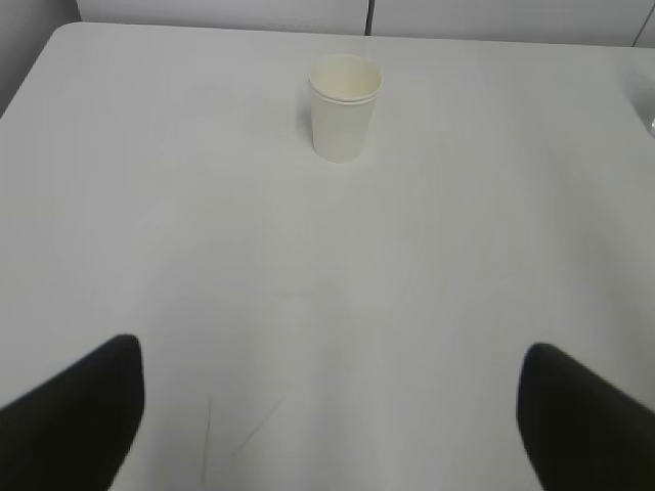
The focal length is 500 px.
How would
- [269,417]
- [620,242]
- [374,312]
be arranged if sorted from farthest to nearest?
1. [620,242]
2. [374,312]
3. [269,417]

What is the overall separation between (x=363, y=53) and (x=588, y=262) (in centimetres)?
36.7

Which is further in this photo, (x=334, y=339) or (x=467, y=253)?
(x=467, y=253)

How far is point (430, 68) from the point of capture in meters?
0.63

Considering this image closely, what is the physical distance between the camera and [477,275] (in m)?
0.42

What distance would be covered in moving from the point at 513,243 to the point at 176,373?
0.981 feet

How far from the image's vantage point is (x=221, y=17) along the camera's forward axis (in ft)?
2.19

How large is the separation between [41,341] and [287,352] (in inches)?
6.81

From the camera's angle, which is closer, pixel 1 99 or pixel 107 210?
pixel 107 210

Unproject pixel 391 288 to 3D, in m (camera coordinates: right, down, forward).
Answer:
(0.052, 0.049, 0.407)

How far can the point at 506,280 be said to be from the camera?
421mm

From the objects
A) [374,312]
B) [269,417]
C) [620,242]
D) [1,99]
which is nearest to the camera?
[269,417]

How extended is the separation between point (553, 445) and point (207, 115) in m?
0.50

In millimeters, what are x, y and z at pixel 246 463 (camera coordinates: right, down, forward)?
(-51, 146, 315)

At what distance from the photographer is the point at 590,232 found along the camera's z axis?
18.23 inches

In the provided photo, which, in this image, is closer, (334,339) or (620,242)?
(334,339)

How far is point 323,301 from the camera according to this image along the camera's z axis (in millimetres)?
396

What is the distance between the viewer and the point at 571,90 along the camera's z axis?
615 millimetres

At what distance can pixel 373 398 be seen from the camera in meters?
0.35

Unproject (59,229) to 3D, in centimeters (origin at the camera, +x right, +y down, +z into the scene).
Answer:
(-22.4, 0.1, 42.4)

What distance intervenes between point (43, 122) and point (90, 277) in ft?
0.69

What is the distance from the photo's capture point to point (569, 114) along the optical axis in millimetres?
583

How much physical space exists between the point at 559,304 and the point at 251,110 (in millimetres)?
357
